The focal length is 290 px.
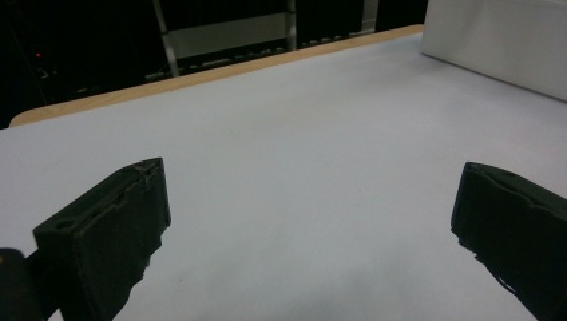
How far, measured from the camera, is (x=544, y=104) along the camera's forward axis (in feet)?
1.057

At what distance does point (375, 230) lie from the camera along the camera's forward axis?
198 mm

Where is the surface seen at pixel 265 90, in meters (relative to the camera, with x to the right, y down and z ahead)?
(-0.024, -0.092, 0.378)

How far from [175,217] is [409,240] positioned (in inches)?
6.46

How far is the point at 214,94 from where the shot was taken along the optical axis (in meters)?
0.374

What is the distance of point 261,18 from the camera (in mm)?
1720

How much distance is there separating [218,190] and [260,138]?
0.079m

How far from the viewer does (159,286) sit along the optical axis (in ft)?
0.560

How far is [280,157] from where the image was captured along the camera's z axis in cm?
26.5

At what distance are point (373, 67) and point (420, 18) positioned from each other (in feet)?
3.423

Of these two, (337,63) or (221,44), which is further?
(221,44)

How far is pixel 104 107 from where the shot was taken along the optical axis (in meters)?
0.355

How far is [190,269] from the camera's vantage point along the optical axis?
0.587ft

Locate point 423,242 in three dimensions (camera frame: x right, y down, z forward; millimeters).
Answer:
(91, 53, 189)

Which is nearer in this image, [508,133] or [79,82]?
[508,133]

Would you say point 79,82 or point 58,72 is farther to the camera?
point 79,82

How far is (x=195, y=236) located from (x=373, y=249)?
0.390 ft

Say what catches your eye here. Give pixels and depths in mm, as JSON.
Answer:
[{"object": "long white tray", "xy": [502, 40], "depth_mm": 351}]
